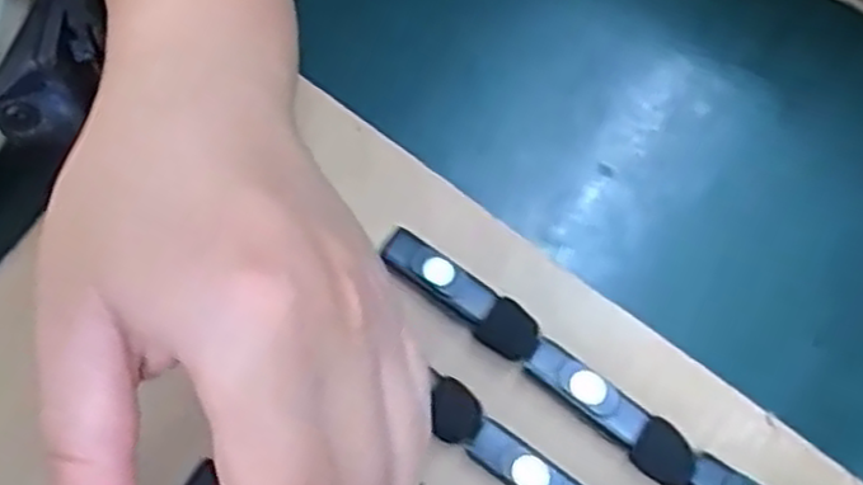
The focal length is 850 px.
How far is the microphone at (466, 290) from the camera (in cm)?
30.8
